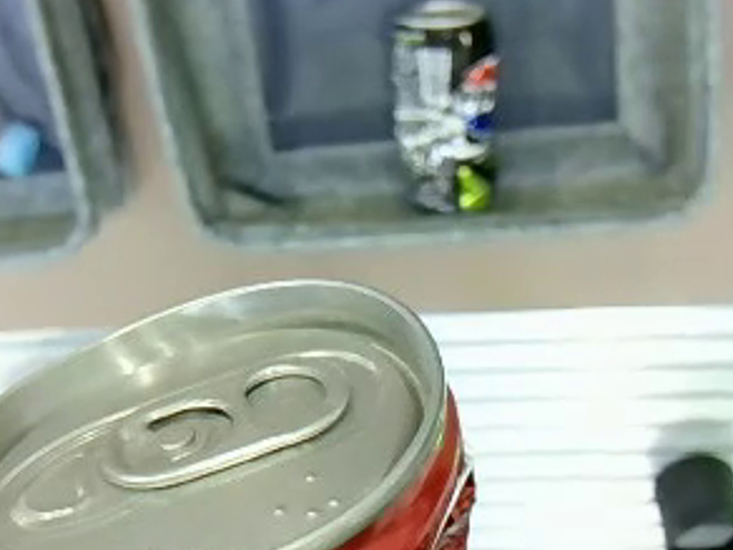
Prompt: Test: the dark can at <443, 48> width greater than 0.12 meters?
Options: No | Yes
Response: No

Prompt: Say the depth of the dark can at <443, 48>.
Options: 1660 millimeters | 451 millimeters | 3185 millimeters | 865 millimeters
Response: 451 millimeters

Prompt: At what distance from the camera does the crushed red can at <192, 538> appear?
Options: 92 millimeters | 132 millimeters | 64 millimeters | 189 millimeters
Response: 92 millimeters

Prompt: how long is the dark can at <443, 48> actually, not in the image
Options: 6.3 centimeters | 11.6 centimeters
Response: 11.6 centimeters

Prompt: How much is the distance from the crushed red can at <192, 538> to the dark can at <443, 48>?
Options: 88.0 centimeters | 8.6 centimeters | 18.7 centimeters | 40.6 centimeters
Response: 40.6 centimeters

